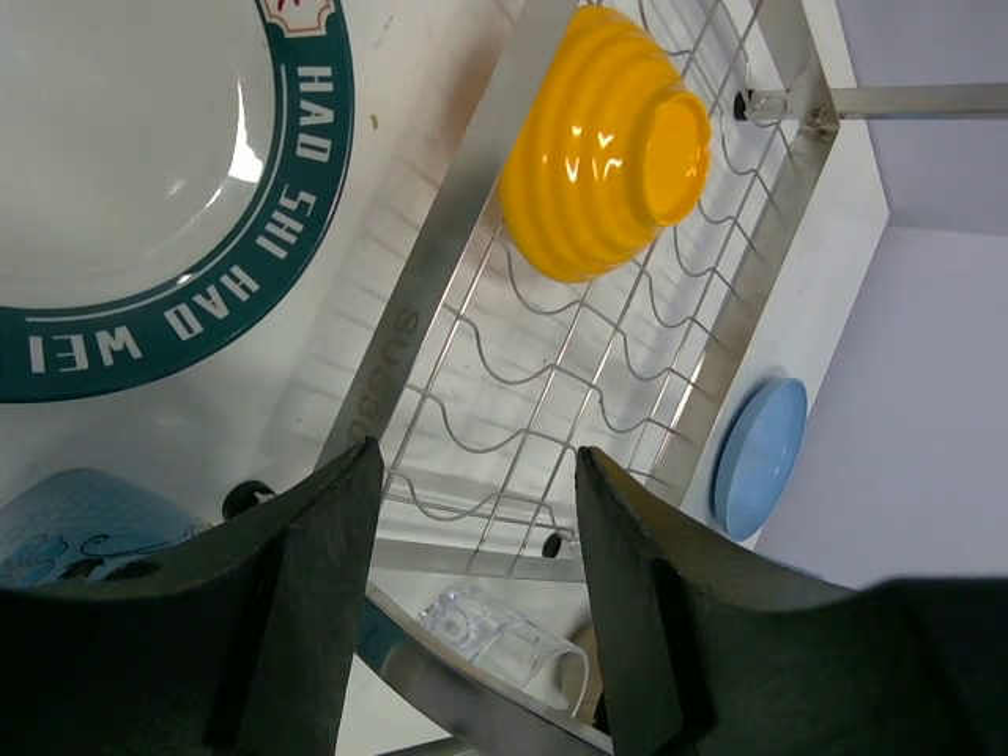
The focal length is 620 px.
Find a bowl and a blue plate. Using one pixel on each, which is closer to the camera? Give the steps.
Bowl: pixel (607, 166), depth ~ 25.3 cm
Blue plate: pixel (764, 437), depth ~ 72.4 cm
Compare the depths: 25.3 < 72.4
Closer: bowl
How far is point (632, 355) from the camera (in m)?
0.481
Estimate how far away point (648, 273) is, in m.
0.462
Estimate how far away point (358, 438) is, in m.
0.237
